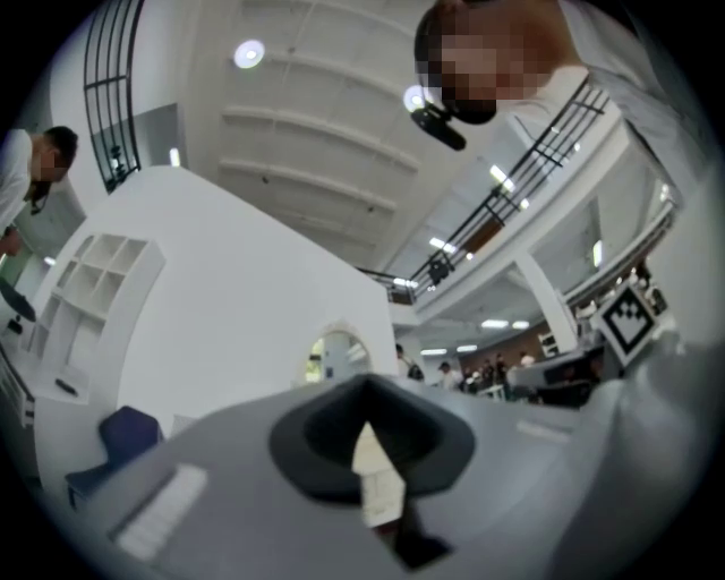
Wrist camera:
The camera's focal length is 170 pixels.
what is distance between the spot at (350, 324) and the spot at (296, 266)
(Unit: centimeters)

63.2

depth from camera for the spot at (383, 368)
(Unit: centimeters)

115.8

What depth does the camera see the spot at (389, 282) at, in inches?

159.9

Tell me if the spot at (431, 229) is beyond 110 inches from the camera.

yes

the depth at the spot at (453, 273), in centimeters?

284.8

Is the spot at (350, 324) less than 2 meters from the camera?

yes

